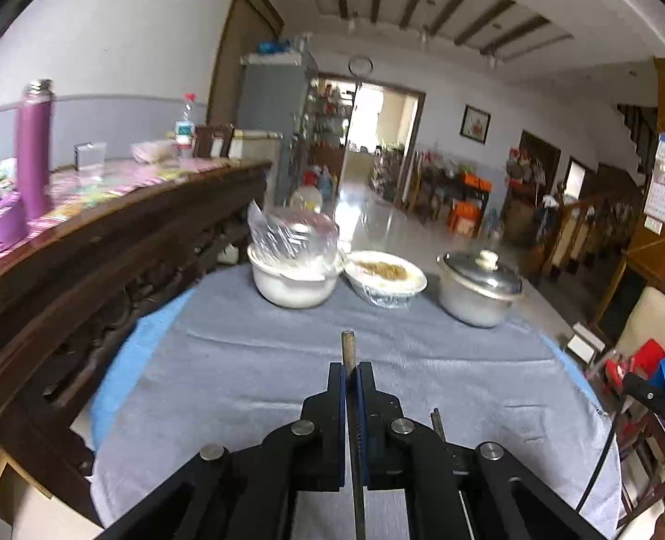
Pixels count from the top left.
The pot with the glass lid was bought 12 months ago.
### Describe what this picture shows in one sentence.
A black gripper reaches over a cloth-covered table holding a lidded pot, a dish of food and a white container with clear plastic on it, inside a home with a carved wooden piece of furniture on the left.

### Is it more than 32 cm from the camera to the plastic bag at (x=292, y=238)?
yes

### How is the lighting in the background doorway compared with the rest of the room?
The doorway is much brighter, with strong light coming through it and reflecting off the floor.

### What's the camera depth reading for the lidded metal pot at (x=480, y=293)? In cm, please.
approx. 50.9 cm

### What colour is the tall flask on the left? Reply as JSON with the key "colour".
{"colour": "purple"}

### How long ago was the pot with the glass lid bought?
12 months ago

